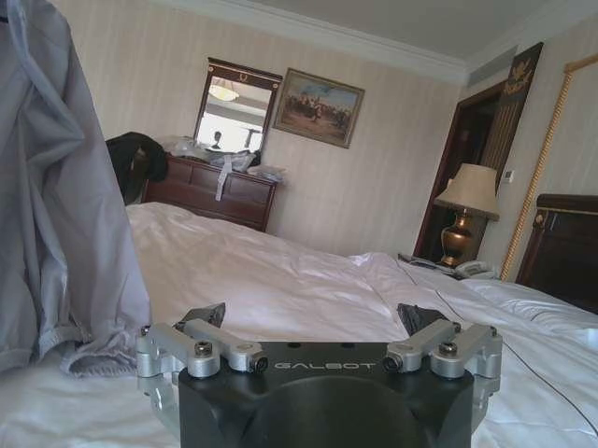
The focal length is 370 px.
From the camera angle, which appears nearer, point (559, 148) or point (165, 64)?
point (559, 148)

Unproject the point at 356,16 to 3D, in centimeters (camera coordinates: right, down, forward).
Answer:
(57.1, -194.3, 334.3)

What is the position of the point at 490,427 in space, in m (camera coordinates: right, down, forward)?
(0.276, 0.285, 0.510)

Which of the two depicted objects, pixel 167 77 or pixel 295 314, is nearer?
pixel 295 314

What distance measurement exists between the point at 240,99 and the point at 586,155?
2880mm

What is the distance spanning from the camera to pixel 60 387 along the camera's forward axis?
42.3 centimetres

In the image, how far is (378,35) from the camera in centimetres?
361.2

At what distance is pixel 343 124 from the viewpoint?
376.2 cm

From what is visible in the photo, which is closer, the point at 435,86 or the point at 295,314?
the point at 295,314

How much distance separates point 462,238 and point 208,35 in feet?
10.030

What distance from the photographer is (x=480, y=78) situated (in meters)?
3.358

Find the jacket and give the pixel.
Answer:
(56, 206)

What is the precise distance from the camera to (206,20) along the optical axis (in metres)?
3.627

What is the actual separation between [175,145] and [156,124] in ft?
1.839

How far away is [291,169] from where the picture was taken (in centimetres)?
381.6

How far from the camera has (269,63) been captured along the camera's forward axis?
3685mm

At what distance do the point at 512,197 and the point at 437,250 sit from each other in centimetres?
139.3

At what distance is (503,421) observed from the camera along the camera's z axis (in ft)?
1.717
